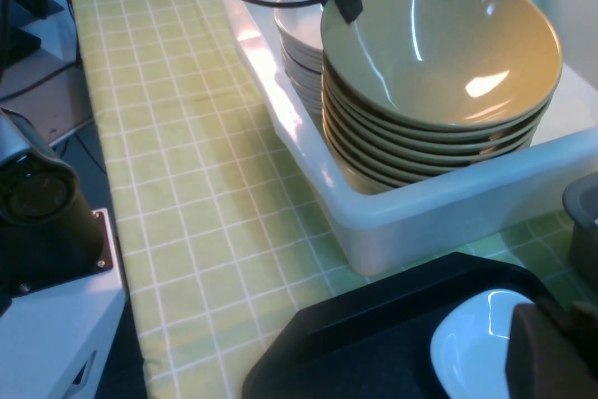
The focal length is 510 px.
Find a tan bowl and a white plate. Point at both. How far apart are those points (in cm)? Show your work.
Tan bowl: at (451, 62), depth: about 53.3 cm
White plate: at (471, 336), depth: about 48.3 cm
Difference in the image plane: about 27.5 cm
Depth difference = 53.3 - 48.3 = 5.0 cm
Total distance = sqrt(difference in the image plane^2 + depth difference^2) = sqrt(27.5^2 + 5.0^2) = 28.0 cm
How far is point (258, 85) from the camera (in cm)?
51.3
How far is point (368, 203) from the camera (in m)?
0.401
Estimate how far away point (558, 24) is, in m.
0.782
